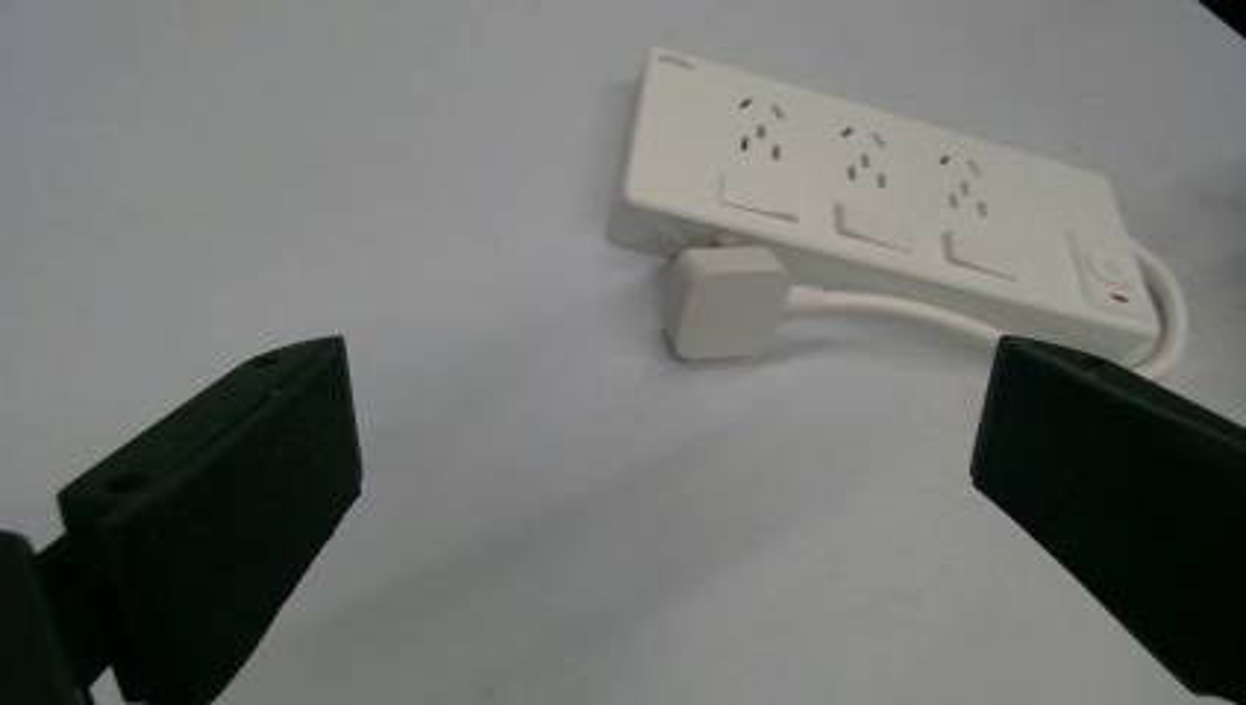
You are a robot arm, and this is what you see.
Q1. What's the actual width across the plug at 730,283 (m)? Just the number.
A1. 0.038

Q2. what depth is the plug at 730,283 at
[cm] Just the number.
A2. 19.7

